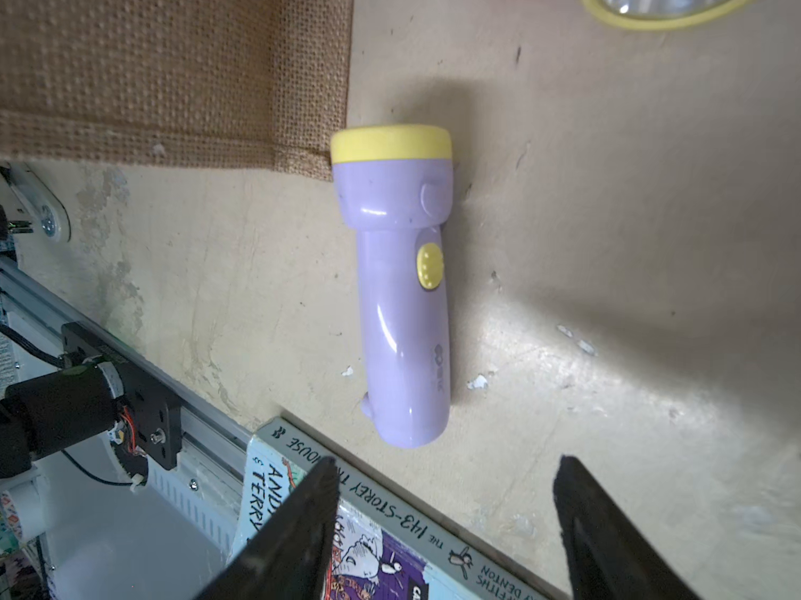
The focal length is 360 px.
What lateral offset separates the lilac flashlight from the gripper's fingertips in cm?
1.8 centimetres left.
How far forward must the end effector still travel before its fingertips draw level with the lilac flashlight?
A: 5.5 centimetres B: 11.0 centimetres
A
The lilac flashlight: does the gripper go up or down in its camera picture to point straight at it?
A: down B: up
B
